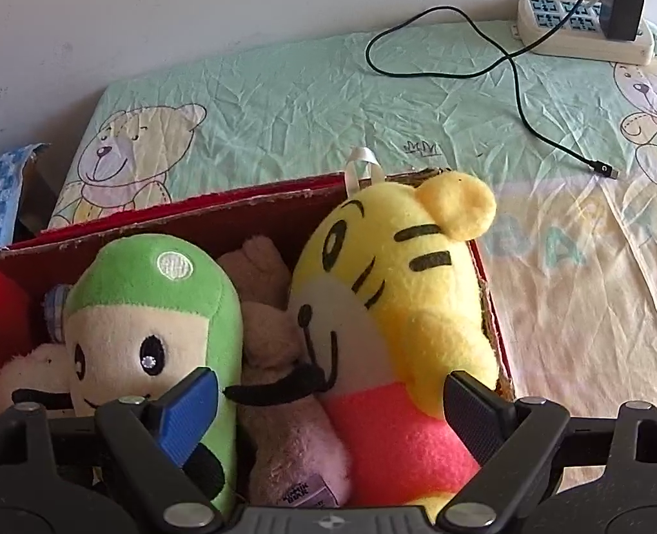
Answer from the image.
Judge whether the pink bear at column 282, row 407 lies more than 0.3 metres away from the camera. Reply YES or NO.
NO
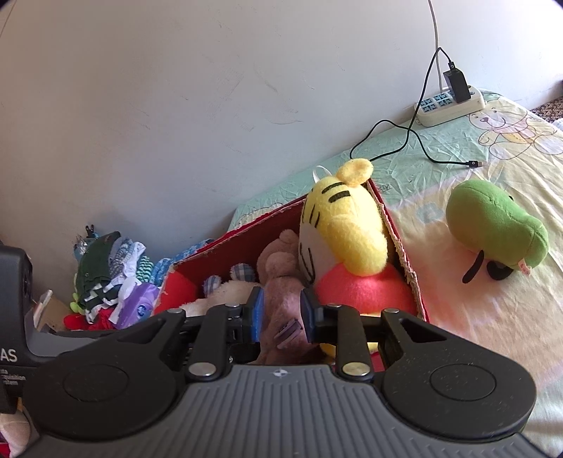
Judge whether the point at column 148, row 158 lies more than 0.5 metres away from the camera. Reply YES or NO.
YES
